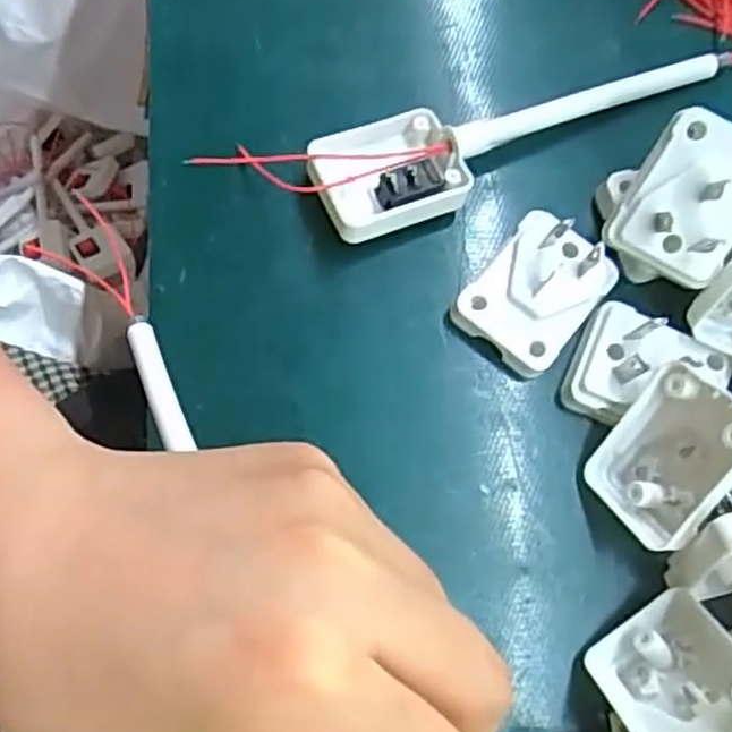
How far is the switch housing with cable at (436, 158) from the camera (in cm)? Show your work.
Edges: (313, 189), (724, 62)
True size ≈ 14.9 cm
Size in pixels = √((724 - 313)² + (189 - 62)²) = 430 px
Focal length ≈ 820 px
Distance = focal length × true size / size in pixels = 820 × 14.9 / 430 = 28.4 cm
